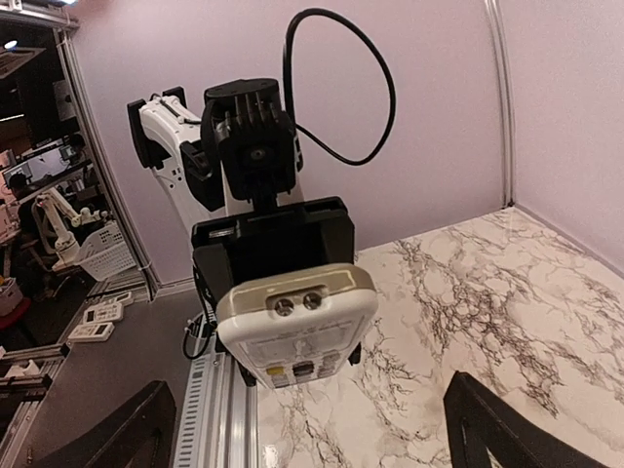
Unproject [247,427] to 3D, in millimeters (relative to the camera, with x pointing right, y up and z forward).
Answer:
(-82, -280, 420)

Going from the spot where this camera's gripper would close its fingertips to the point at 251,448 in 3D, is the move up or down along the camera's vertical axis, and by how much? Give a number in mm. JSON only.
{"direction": "down", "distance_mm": 242}

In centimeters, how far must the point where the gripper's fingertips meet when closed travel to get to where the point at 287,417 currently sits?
39.4

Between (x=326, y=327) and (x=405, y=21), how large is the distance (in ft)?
2.622

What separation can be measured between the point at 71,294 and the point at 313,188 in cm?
275.0

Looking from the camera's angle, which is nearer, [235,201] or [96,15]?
[235,201]

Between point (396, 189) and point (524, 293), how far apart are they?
41.2 cm

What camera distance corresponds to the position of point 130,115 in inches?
17.29

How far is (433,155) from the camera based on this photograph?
0.802 m

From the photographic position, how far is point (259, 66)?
672 mm

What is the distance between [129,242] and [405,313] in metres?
0.673

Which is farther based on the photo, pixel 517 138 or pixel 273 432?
pixel 517 138

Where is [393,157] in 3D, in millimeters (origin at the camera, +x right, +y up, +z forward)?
(218, 181, 789)

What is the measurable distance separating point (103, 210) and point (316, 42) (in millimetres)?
985

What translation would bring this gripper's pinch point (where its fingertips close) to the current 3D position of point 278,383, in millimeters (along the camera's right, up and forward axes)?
(-14, -20, 53)

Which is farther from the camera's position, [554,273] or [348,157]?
[348,157]

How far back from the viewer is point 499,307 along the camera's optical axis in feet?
1.650

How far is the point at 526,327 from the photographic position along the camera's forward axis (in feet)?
1.458

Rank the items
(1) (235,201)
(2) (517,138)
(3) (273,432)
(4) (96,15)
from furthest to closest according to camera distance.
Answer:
(2) (517,138), (4) (96,15), (3) (273,432), (1) (235,201)

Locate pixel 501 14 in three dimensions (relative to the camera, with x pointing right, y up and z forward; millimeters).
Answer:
(511, 562, 639)

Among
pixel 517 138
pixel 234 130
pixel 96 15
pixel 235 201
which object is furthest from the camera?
pixel 517 138

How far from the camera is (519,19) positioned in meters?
0.584

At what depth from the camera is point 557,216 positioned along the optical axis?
2.195ft

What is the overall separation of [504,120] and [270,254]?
34.22 inches

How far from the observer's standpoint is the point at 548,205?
27.43 inches

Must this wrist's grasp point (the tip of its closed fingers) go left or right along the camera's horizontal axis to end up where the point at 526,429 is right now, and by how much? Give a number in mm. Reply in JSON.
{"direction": "right", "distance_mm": 50}

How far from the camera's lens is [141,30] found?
1.967 ft
